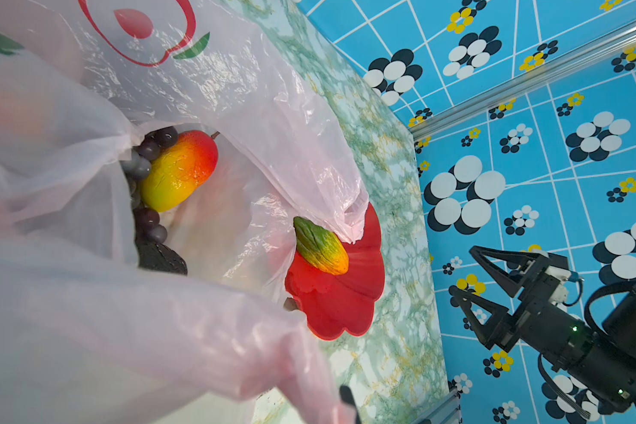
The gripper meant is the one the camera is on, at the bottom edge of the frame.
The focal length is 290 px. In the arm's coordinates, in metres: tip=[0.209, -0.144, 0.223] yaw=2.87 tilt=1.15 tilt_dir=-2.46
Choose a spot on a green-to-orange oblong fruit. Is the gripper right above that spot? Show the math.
Green-to-orange oblong fruit: at (320, 247)
Spot straight below the gripper: (102, 380)
Gap right in the picture: about 0.193 m
Gap up in the picture: about 0.140 m
Picture right, in the arm's axes = (cos(yaw), sin(yaw)) = (cos(2.87), sin(2.87)) = (-0.963, 0.268)
Picture up, in the arm's axes = (-sin(yaw), cos(yaw)) = (-0.268, -0.963)
Move = gap right * picture right + gap up * picture up = 0.193 * (-0.963, 0.268) + 0.140 * (-0.268, -0.963) = (-0.223, -0.083) m
Goal = tip + move = (0.209, -0.144) + (-0.223, -0.083) = (-0.014, -0.227) m
Distance to move = sqrt((-0.223)^2 + (-0.083)^2) = 0.238 m
Lined up (within 0.02 m)? 0.238 >= 0.02, so no
